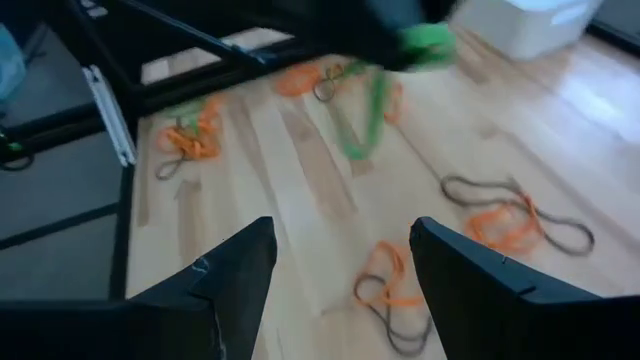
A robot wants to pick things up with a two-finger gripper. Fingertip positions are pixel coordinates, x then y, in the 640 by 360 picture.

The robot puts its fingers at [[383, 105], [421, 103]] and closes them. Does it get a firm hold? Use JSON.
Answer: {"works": false, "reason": "finger_hits_object"}

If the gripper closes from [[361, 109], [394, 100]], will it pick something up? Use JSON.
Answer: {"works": true}

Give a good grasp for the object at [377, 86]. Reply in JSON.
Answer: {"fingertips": [[359, 103], [396, 99]]}

